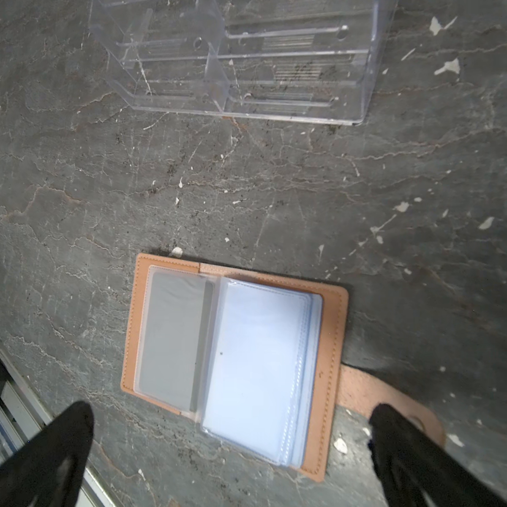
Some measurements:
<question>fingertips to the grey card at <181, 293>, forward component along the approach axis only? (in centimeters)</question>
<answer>11.3cm from the fingertips.</answer>
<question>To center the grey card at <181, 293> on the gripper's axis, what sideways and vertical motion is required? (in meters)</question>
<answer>It's 0.036m left and 0.031m down.</answer>
